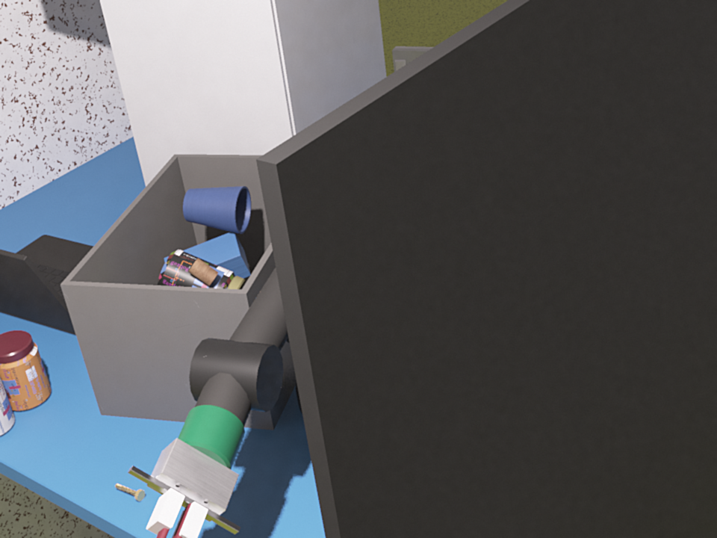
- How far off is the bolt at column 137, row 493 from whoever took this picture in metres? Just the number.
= 1.34
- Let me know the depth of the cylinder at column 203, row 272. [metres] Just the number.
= 1.46
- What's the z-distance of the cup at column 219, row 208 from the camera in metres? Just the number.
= 1.56
